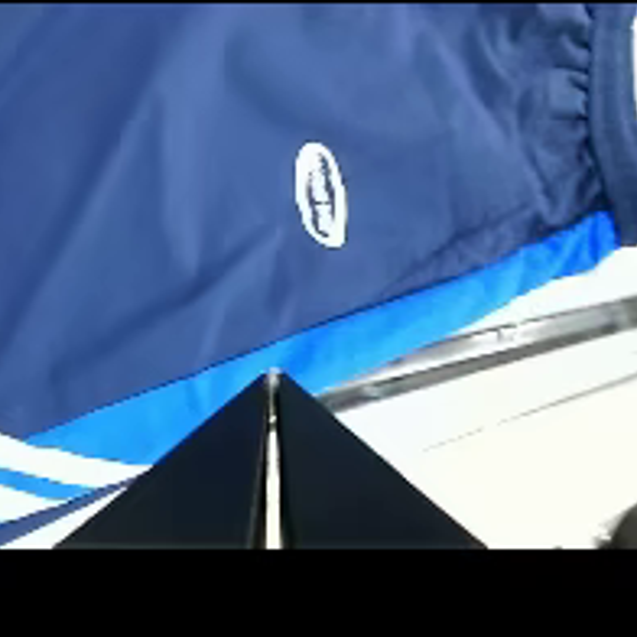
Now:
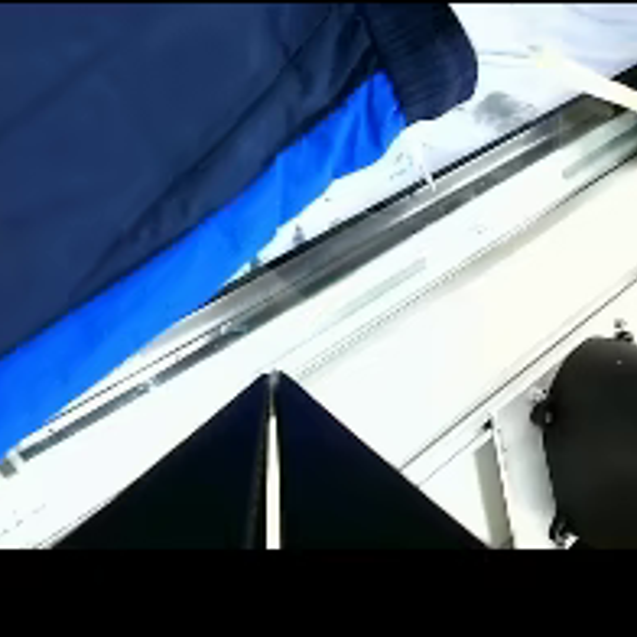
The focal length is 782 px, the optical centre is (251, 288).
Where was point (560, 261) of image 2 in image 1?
[632, 425]
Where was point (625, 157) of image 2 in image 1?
out of view
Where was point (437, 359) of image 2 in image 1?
[527, 477]
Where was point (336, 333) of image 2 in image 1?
[458, 421]
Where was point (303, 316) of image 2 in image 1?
[437, 397]
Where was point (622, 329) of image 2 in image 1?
out of view
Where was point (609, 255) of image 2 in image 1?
out of view
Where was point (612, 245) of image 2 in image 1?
out of view
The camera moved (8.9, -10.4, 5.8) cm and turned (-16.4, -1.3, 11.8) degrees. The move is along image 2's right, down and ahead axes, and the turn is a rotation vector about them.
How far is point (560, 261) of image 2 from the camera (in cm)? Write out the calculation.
Match in image 1: (632, 425)
Lens distortion: small
Without the rotation = (632, 425) rotated by (16.4, 1.3, -11.8) degrees = (653, 117)
Shift in y = 117 - 261 = -144 px
Pixels from centre = 117 - 288 = -171 px
Depth = (focal length * move down - pixels from centre * move ahead) / shift = (782 * (-10.4) - (-171) * 5.8) / (-144) = (-8132.8 - (-991.8)) / (-144) = -7141 / (-144) = 49.6 cm
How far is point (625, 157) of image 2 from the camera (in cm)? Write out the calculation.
Match in image 1: out of view, so can't triangulate
Depth by eye ~ 52.4 cm
